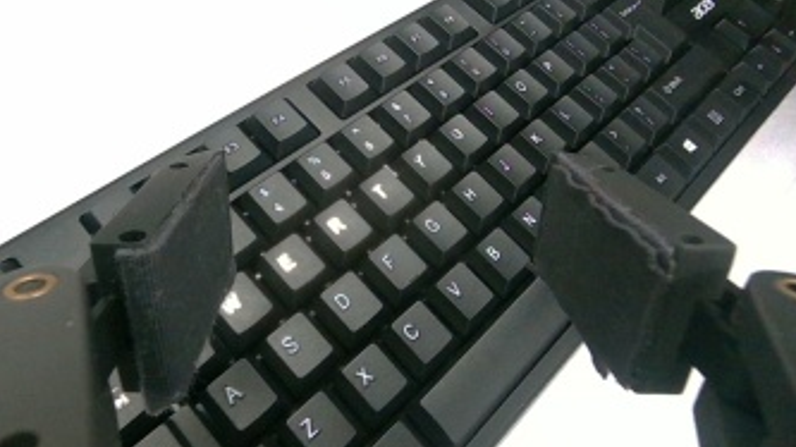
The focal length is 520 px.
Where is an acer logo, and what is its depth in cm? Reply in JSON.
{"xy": [703, 5], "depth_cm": 24.2}
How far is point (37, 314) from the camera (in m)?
0.07
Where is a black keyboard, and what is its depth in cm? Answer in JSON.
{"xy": [617, 56], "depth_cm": 20.9}
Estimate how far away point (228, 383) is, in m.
0.13
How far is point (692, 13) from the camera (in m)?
0.24
